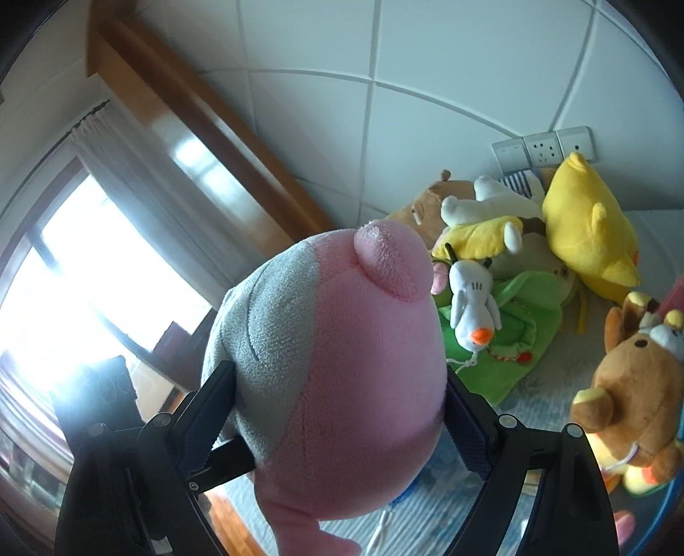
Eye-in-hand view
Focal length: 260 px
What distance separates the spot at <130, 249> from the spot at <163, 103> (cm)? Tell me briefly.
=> Approximately 111.7 centimetres.
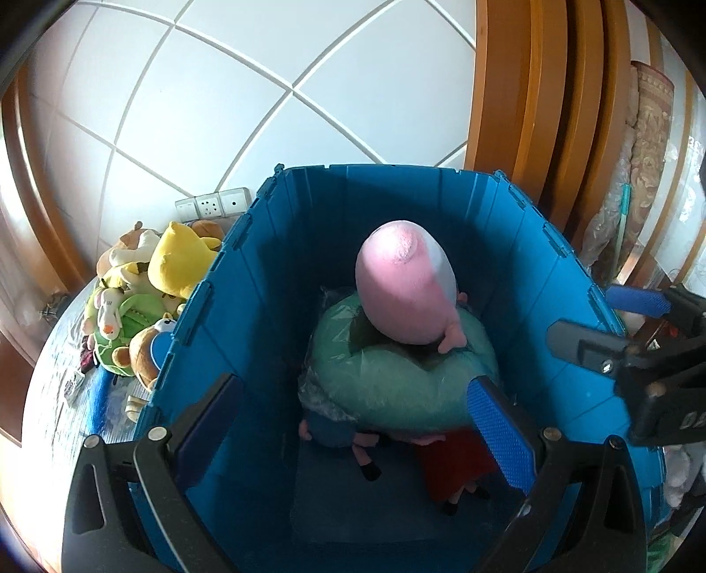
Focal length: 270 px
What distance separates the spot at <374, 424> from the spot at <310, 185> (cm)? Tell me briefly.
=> Approximately 39.6 centimetres.
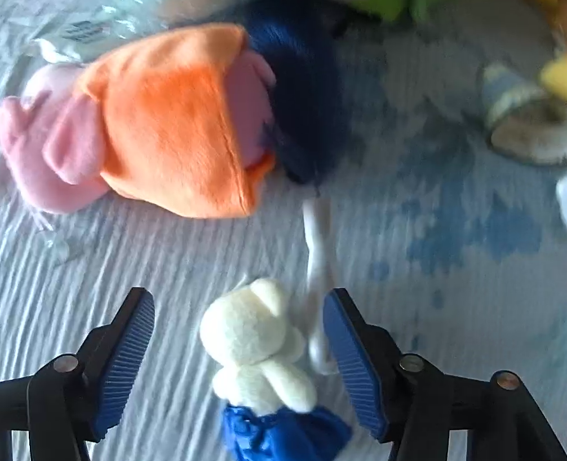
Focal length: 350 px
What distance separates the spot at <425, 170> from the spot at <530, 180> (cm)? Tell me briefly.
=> Approximately 10.4 centimetres.
